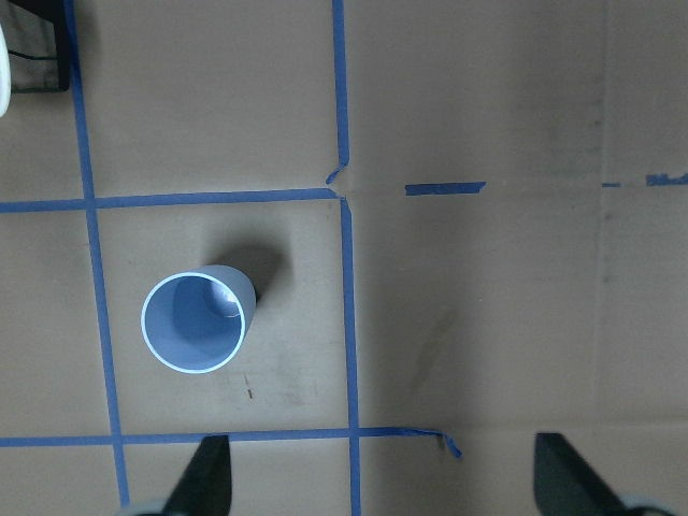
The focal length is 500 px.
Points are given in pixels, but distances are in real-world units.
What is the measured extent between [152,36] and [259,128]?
124 millimetres

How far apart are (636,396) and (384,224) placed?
0.993 ft

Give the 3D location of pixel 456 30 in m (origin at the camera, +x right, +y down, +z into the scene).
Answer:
(0.095, -0.201, 0.440)

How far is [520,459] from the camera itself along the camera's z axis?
1.645 ft

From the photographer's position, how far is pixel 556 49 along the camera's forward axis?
0.441 metres

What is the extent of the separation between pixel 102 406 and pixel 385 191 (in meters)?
0.355

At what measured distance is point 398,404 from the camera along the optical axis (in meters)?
0.495

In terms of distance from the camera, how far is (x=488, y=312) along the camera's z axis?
478 mm

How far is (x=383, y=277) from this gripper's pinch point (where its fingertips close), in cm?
31.8

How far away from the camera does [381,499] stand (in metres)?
0.511

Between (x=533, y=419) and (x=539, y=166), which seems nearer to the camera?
(x=539, y=166)

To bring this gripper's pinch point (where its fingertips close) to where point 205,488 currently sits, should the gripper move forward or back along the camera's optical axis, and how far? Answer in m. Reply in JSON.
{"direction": "back", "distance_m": 0.042}

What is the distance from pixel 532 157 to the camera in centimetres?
45.5

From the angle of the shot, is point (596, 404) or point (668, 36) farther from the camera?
point (596, 404)

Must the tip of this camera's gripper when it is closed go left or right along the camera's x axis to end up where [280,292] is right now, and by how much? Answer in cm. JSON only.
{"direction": "left", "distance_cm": 7.8}

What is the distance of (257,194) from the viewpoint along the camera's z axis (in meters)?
0.464

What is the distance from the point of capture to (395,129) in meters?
0.454

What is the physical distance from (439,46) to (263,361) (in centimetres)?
33.7

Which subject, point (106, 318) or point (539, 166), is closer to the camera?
point (539, 166)

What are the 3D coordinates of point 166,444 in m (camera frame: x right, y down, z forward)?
(-0.186, 0.191, 0.506)

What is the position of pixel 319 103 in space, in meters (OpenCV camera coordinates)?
(-0.026, -0.139, 0.451)

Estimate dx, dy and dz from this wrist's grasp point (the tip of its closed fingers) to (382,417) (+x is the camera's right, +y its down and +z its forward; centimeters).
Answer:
(2.2, 10.2, 33.6)

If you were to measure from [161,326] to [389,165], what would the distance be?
0.243 m

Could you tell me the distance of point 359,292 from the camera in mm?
478

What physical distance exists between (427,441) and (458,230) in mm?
214
